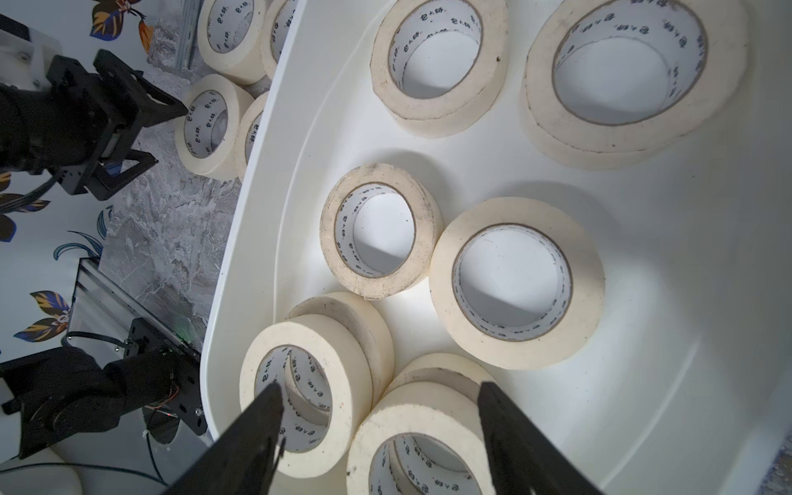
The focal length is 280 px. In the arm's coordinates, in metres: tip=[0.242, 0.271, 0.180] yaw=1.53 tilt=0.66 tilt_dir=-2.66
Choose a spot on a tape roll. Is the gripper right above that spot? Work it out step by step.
Tape roll: at (430, 117)
Where the gripper would land: (446, 328)
Error right in the picture ≈ -0.010 m
Error up in the picture ≈ 0.162 m
Picture right, in the arm's axes = (cos(yaw), sin(yaw)) = (cos(1.53), sin(1.53)) = (0.041, 0.999)
Picture up, in the arm's axes = (-sin(yaw), cos(yaw)) = (-0.999, 0.041)
Move = error right × picture right + error up × picture up = -0.010 × (0.041, 0.999) + 0.162 × (-0.999, 0.041) = (-0.162, -0.003) m
Goal = tip + move = (0.242, 0.271) + (-0.162, -0.003) = (0.080, 0.268) m
Distance to move = √((-0.162)² + (-0.003)²) = 0.162 m
Lined up (within 0.02 m)? 0.162 ≥ 0.02, so no
